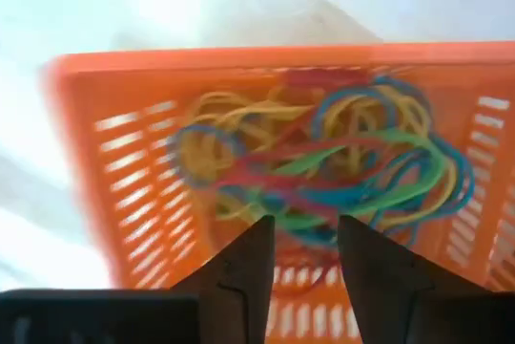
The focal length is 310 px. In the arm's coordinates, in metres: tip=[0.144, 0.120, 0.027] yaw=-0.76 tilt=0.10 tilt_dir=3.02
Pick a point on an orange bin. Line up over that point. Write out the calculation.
Orange bin: pixel (114, 152)
Where the gripper would land: (308, 197)
Error right in the image ~ -0.065 m
Error up in the image ~ 0.026 m
Image right, in the arm's axes = (cos(yaw), sin(yaw)) = (cos(-0.76), sin(-0.76)) = (0.725, -0.689)
Image up, in the arm's axes = (-sin(yaw), cos(yaw)) = (0.689, 0.725)
Move = error right * image right + error up * image up = -0.065 * (0.725, -0.689) + 0.026 * (0.689, 0.725) = (-0.029, 0.064) m
Goal = tip + move = (0.144, 0.120) + (-0.029, 0.064) = (0.115, 0.184) m
Length of the move = sqrt((-0.029)**2 + 0.064**2) = 0.070 m
Lined up before moving (within 0.02 m)? 0.070 >= 0.02, so no
